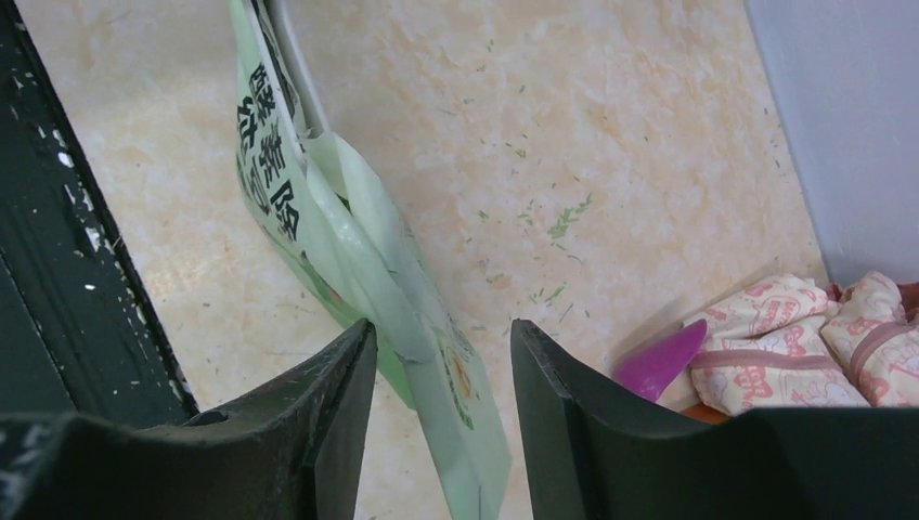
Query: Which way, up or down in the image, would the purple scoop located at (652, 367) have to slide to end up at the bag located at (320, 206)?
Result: up
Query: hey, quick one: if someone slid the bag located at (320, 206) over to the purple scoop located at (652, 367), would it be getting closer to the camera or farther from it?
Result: farther
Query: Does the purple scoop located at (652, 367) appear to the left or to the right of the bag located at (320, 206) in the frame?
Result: right
